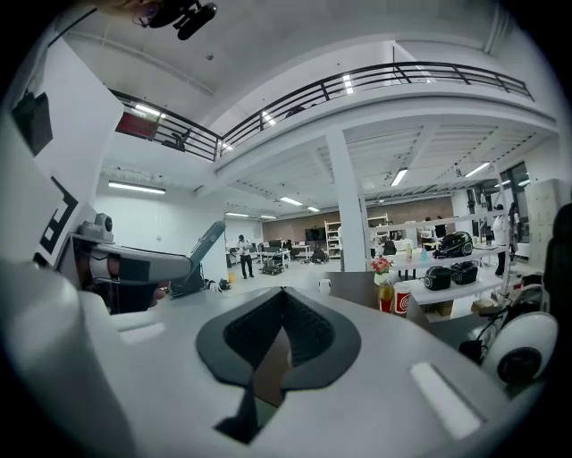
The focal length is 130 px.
As for pixel (268, 274) and pixel (302, 112), the farther away is pixel (268, 274).
In the real scene, pixel (195, 157) and pixel (302, 112) are separated by 2.1 metres, point to point.
Pixel (237, 203) is at a depth of 4.9 metres.
Relative to the camera, pixel (259, 270) sits at a depth of 5.2 metres.
Between pixel (195, 157) and pixel (312, 217), the one closer to the camera is pixel (195, 157).
The photo places pixel (300, 186) at a depth of 3.7 metres.
Pixel (237, 203) and pixel (259, 270) sit about 2.8 metres from each other.
